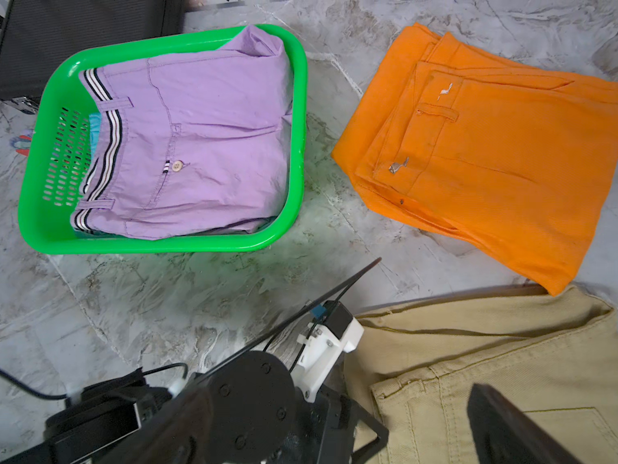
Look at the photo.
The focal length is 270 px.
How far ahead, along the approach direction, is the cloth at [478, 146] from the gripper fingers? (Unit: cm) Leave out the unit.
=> 29.3
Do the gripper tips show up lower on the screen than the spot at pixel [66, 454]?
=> no
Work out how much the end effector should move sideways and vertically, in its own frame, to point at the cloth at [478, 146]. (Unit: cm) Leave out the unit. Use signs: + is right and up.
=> [16.7, 3.6]
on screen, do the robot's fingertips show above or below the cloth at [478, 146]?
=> below
